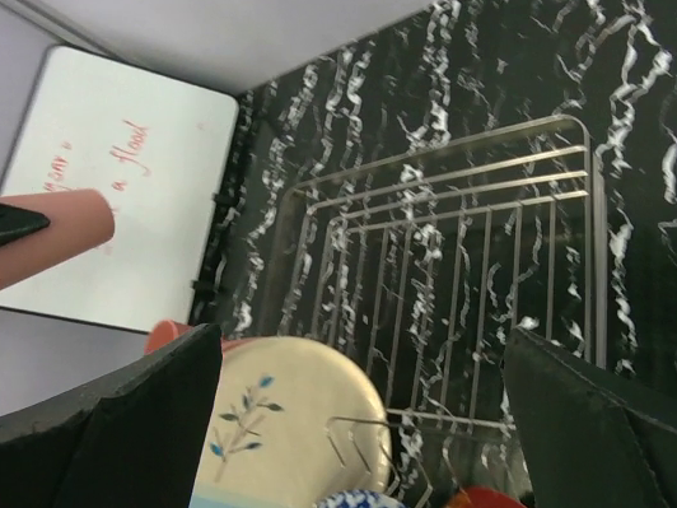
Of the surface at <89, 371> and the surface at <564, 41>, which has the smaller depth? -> the surface at <564, 41>
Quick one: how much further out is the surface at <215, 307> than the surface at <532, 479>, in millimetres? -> 637 millimeters
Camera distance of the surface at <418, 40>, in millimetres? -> 637 millimeters
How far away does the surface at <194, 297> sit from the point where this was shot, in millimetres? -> 770 millimeters
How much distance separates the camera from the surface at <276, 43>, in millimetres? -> 773 millimeters
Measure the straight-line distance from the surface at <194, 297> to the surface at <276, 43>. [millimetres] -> 406 millimeters
